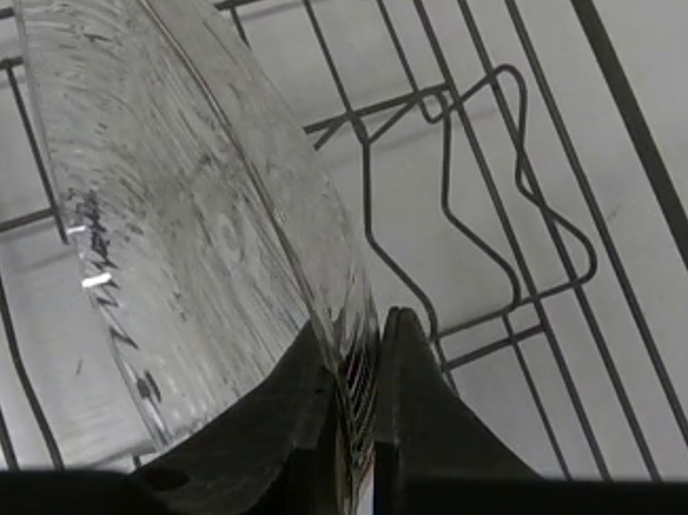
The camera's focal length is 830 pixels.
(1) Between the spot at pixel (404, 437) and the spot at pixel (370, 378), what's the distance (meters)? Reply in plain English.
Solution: The segment joining the spot at pixel (404, 437) and the spot at pixel (370, 378) has a length of 0.027 m.
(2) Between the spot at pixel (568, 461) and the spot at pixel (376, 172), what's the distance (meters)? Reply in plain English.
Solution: The segment joining the spot at pixel (568, 461) and the spot at pixel (376, 172) has a length of 0.148 m.
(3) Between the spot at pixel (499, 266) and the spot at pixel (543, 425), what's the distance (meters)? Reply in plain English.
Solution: The segment joining the spot at pixel (499, 266) and the spot at pixel (543, 425) has a length of 0.070 m.
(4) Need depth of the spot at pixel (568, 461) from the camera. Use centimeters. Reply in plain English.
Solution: Looking through the camera, the spot at pixel (568, 461) is about 34.9 cm away.
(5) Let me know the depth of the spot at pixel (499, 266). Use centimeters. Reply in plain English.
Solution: From where the picture was taken, the spot at pixel (499, 266) is about 35.8 cm away.
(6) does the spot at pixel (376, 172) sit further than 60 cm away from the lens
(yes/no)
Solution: No.
